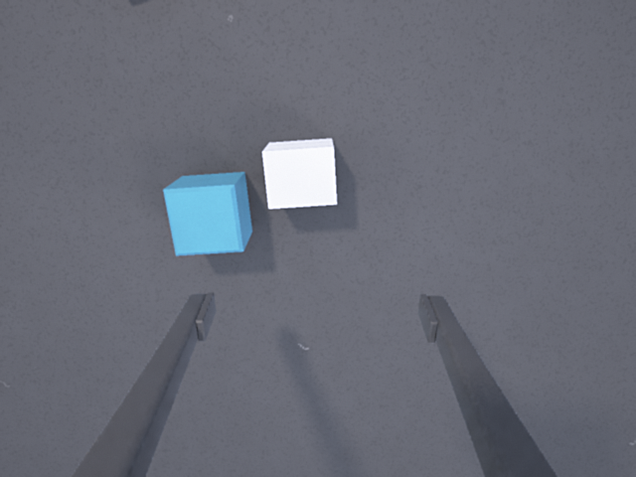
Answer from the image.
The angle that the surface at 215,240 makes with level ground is 0 degrees.
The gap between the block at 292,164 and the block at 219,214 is 1.1 cm.
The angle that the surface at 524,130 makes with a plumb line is 90 degrees.
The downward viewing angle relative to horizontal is 70 degrees.
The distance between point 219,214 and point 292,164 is 3.3 cm.
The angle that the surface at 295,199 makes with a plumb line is 90 degrees.
